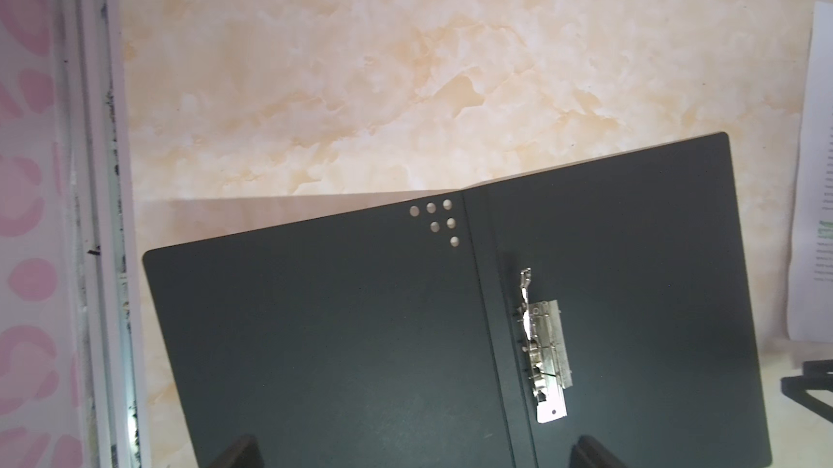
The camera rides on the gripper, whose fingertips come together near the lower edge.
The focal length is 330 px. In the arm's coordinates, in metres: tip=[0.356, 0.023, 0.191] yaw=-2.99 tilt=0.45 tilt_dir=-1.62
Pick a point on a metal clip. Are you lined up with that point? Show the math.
Metal clip: pixel (549, 369)
Spot straight below the gripper: (389, 331)
Offset right in the image ≈ 0.141 m
Offset up in the image ≈ -0.036 m
Image right, in the arm's axes = (cos(yaw), sin(yaw)) = (cos(-2.99), sin(-2.99)) = (-0.989, -0.151)
Image up, in the arm's axes = (-sin(yaw), cos(yaw)) = (0.151, -0.989)
Move = offset right × image right + offset up × image up = 0.141 × (-0.989, -0.151) + (-0.036) × (0.151, -0.989) = (-0.145, 0.014) m
Goal = tip + move = (0.356, 0.023) + (-0.145, 0.014) = (0.211, 0.037) m
Distance to move = √((-0.145)² + 0.014²) = 0.146 m
Lined up (within 0.02 m)? 0.146 ≥ 0.02, so no
